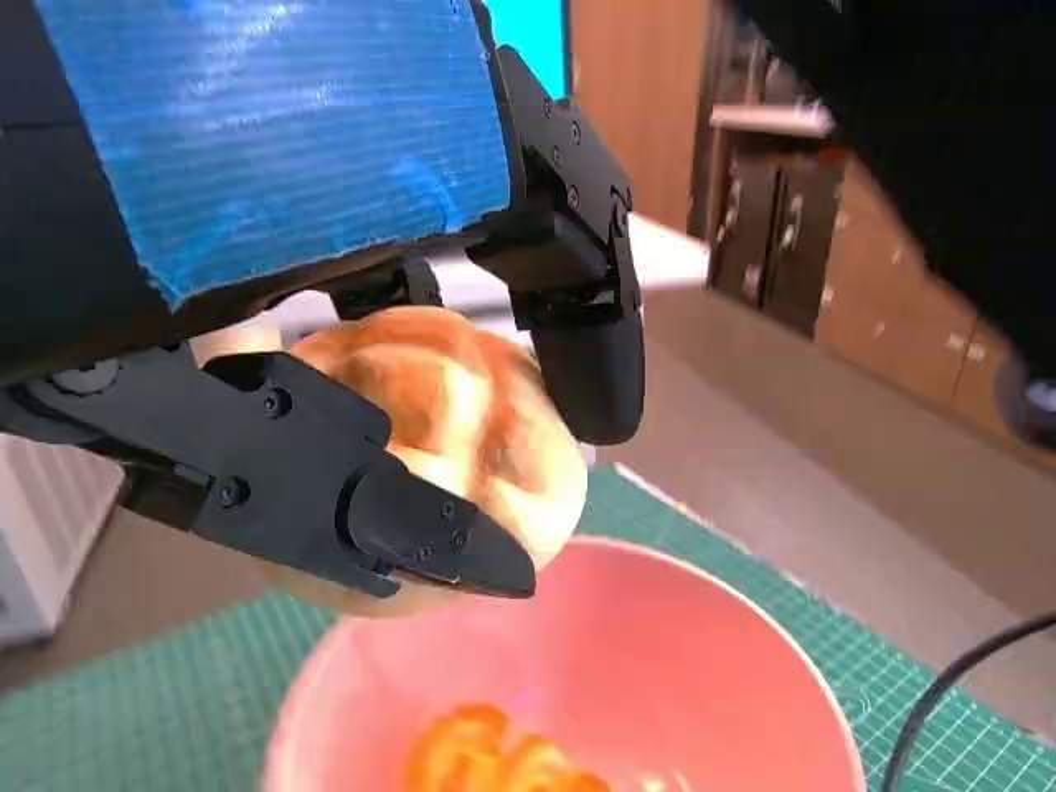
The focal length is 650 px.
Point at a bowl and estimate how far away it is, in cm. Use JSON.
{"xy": [636, 660], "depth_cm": 29.7}
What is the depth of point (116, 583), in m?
1.338
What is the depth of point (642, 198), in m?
3.232
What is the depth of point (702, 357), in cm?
249.4
